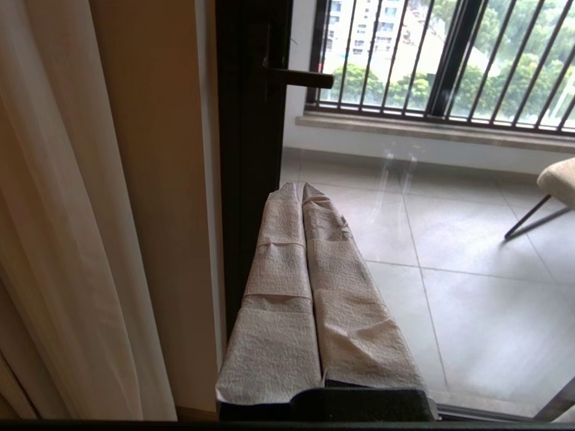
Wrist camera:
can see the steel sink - No
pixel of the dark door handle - (299,78)
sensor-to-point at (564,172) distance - 1.58 m
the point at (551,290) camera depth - 1.62 m
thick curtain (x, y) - (3,210)
